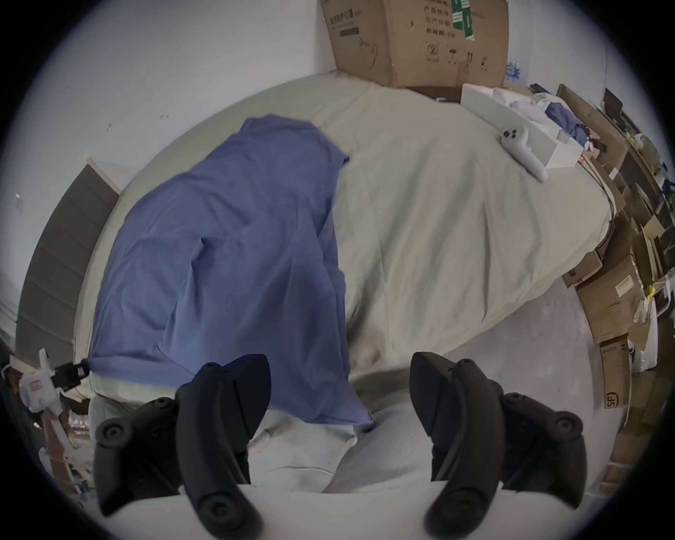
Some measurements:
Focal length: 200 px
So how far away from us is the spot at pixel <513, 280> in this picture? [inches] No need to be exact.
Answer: 6 inches
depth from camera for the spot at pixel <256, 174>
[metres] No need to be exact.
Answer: 0.28 metres
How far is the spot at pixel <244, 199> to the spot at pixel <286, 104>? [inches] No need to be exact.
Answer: 17 inches
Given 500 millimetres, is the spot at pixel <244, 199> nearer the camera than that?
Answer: yes
